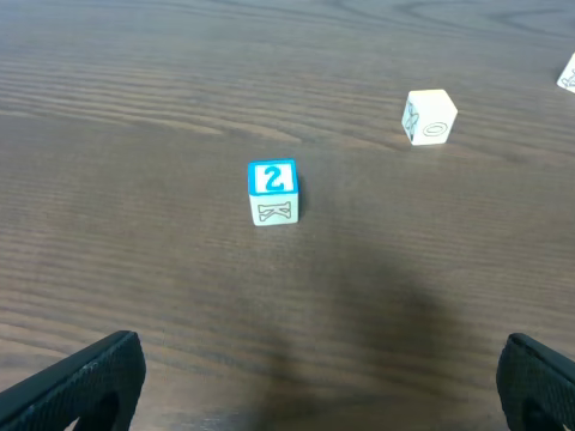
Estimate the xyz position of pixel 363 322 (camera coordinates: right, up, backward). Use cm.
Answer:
(4.3, -6.0, -21.6)

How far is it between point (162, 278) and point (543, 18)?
0.503 meters

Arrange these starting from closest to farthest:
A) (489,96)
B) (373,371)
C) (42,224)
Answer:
1. (373,371)
2. (42,224)
3. (489,96)

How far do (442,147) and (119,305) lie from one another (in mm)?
254

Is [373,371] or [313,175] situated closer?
[373,371]

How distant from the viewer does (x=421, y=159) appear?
0.293m

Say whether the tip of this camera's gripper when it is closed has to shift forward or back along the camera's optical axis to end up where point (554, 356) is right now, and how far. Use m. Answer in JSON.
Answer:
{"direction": "back", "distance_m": 0.020}

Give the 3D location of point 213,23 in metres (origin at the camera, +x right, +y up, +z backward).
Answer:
(-0.079, 0.208, -0.427)

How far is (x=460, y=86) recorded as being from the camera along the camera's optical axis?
0.350m

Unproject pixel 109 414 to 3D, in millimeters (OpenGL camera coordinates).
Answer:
(-38, -43, -86)

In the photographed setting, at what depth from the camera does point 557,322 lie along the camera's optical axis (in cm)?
21.0

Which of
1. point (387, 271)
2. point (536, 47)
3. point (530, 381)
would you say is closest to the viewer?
point (530, 381)

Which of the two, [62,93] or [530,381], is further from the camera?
[62,93]

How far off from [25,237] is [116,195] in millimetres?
59

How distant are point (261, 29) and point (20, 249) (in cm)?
30.9

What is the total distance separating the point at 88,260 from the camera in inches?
9.71

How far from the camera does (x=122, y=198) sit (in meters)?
0.277

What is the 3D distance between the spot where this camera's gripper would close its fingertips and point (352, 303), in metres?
0.133

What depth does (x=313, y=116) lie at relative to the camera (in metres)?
0.327

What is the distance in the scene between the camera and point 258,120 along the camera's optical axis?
0.326m

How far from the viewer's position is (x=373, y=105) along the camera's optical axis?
33.5 centimetres

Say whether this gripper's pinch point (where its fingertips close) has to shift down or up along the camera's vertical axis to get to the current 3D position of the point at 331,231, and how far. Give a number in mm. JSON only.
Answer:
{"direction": "up", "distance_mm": 23}

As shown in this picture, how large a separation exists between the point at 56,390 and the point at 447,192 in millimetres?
260

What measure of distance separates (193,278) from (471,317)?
6.46 inches

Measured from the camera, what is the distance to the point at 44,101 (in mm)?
346

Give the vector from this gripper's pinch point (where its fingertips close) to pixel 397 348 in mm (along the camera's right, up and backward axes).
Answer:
(53, -39, -111)
